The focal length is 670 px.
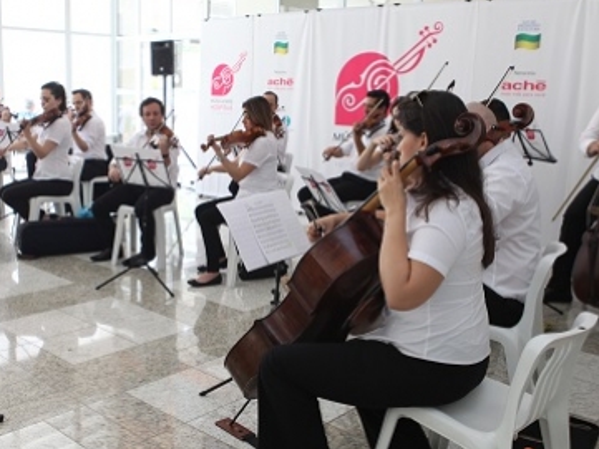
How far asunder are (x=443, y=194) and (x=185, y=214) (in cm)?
575

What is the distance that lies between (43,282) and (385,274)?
3415mm

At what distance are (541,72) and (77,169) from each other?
3.97 meters

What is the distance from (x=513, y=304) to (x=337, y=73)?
4.60m

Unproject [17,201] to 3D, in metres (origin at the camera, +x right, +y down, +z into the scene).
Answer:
(-2.27, -0.19, 5.22)

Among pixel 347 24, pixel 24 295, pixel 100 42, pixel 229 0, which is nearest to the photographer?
pixel 24 295

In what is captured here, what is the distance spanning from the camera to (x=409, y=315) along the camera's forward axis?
1768 millimetres

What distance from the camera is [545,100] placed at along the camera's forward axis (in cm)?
572

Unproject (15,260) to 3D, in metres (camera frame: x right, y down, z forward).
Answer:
(-2.17, 0.28, 4.96)

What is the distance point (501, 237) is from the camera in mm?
2753

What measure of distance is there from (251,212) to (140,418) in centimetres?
96

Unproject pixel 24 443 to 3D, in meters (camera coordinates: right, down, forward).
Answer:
(-1.01, 0.80, 2.37)

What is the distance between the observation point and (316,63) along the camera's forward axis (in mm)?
7044

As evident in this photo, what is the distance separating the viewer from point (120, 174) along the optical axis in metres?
5.07

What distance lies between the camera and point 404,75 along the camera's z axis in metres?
6.42

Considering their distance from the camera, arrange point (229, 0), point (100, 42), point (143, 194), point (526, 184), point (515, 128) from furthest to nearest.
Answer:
point (100, 42), point (229, 0), point (143, 194), point (515, 128), point (526, 184)

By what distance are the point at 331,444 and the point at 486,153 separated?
133 cm

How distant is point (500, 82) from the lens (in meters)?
5.70

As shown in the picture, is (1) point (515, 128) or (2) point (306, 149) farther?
(2) point (306, 149)

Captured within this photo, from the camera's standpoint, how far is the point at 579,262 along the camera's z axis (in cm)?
347

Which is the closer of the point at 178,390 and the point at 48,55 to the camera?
the point at 178,390

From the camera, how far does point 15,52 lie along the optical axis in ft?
32.3

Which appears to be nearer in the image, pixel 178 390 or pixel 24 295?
pixel 178 390
